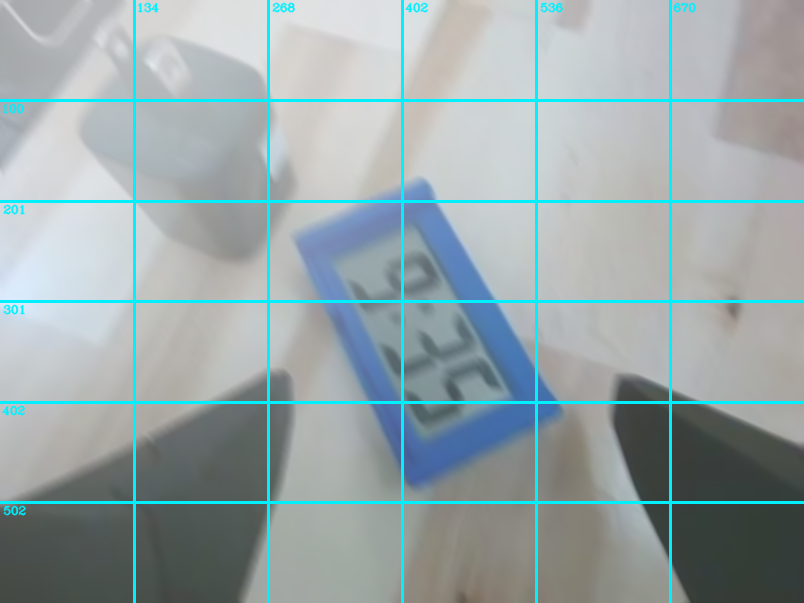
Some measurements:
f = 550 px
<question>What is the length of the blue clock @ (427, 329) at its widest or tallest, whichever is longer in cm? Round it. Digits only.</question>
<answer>6</answer>
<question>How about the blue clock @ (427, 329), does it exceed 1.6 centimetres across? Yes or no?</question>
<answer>Yes</answer>
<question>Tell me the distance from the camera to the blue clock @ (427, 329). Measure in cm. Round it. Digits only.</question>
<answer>12</answer>
